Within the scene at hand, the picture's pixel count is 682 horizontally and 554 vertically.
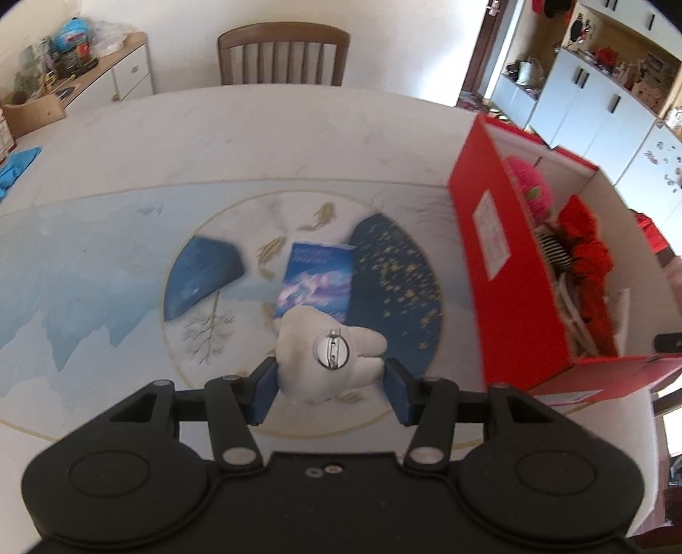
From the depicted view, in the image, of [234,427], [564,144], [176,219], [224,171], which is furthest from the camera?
[564,144]

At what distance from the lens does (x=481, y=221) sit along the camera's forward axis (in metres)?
0.266

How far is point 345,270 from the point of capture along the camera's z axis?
0.796 ft

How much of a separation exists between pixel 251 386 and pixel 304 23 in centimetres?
113.5

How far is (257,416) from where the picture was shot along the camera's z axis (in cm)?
9.8

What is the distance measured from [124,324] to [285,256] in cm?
15.7

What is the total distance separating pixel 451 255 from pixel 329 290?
14.6cm

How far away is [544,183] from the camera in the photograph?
0.856 ft

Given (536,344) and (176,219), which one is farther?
(176,219)

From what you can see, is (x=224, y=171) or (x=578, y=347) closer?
(x=578, y=347)

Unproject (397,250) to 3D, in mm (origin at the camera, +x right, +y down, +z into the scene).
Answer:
(58, -37, 298)

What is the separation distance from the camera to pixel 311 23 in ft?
2.538

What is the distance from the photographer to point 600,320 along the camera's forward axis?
210 mm

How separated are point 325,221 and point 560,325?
231 millimetres

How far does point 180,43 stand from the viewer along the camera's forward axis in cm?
79.8

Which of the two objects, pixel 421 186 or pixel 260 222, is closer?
pixel 260 222

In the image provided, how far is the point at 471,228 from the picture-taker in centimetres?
28.8

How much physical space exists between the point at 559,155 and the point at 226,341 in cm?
42.0

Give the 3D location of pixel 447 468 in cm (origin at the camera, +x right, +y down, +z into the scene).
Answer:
(2.3, 3.7, 5.6)

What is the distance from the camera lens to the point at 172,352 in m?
0.221

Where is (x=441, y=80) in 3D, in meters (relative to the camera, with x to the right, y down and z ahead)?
(0.443, -0.879, 1.070)

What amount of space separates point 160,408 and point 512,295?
222mm

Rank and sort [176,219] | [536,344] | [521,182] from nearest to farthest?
[536,344]
[521,182]
[176,219]
